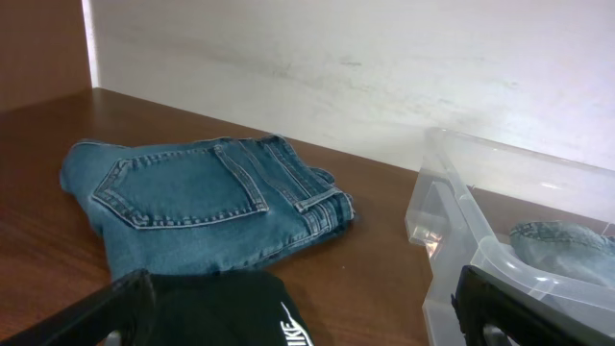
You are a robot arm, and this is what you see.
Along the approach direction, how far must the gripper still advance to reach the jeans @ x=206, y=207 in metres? 0.194 meters
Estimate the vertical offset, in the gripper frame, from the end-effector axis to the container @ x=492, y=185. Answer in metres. 0.130 meters down
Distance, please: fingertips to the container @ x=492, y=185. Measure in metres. 0.417 meters
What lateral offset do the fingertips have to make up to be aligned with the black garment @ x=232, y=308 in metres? 0.060 meters left
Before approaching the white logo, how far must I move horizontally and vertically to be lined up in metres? 0.013 meters left / 0.140 meters down
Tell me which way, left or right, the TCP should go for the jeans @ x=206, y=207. Left
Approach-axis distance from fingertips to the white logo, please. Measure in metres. 0.089 meters
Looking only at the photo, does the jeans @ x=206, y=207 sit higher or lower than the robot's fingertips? Higher
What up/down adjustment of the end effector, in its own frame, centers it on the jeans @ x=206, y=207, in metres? 0.094 meters down
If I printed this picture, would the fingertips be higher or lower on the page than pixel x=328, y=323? Higher
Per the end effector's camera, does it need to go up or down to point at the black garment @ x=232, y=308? Down
